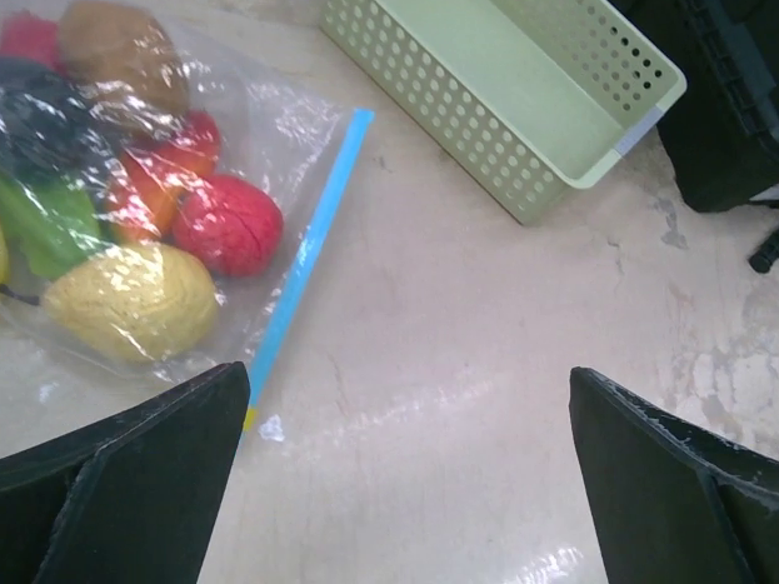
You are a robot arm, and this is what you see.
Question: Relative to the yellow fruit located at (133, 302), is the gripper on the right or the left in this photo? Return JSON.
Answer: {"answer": "right"}

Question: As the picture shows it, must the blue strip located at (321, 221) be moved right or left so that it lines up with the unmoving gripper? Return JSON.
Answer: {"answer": "right"}

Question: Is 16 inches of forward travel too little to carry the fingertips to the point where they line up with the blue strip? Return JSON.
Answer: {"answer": false}

